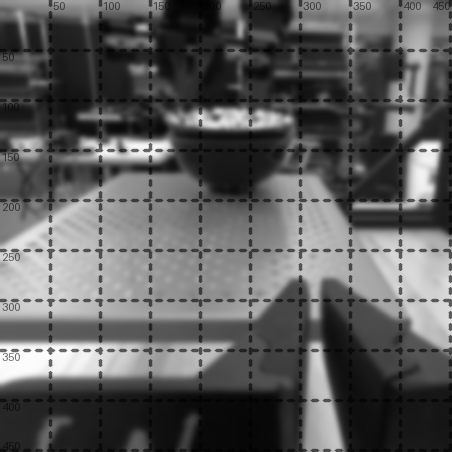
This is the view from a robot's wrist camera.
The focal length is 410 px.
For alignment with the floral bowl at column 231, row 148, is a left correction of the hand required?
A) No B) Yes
B)

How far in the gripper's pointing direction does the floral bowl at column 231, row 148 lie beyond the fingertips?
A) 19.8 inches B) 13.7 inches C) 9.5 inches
C)

